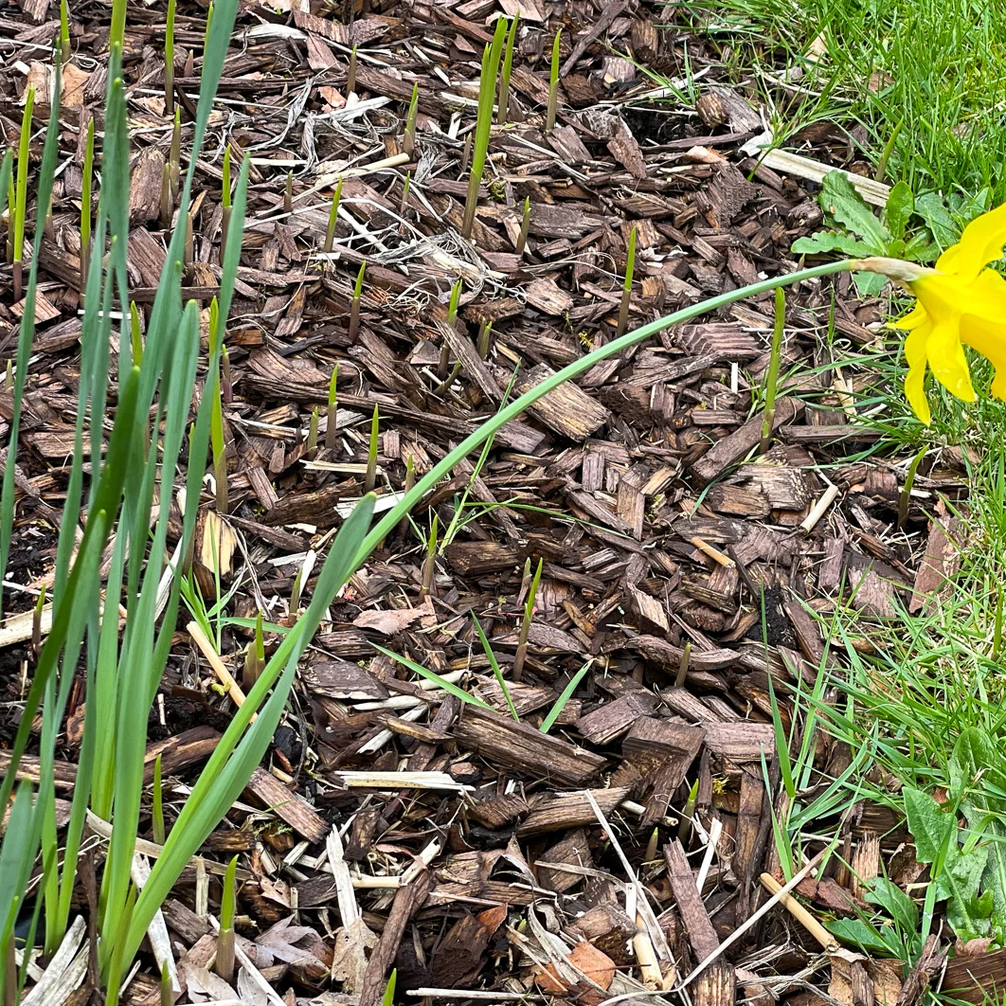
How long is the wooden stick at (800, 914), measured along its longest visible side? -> 4 centimeters
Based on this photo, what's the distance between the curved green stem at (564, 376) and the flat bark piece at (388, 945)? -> 23 centimeters
